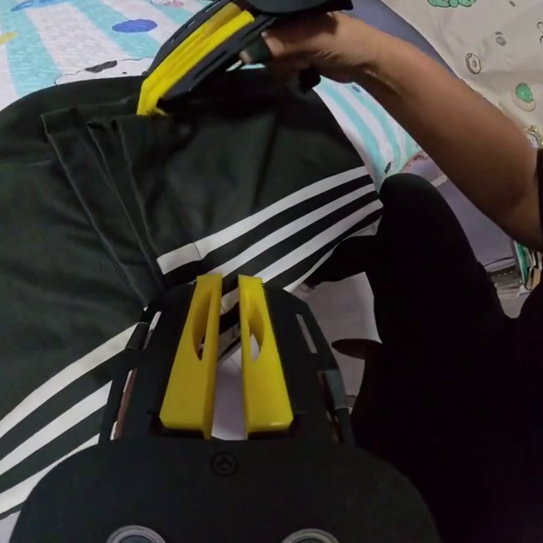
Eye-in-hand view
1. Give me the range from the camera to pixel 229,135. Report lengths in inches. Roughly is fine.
Pixel 229,135 sits about 13 inches away.
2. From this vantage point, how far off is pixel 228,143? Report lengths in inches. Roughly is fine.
13 inches from the camera.
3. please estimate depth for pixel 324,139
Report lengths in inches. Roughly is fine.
17 inches.
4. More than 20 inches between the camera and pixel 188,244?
no
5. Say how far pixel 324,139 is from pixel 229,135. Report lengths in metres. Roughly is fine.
Roughly 0.21 metres.
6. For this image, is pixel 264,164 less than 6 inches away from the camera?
no
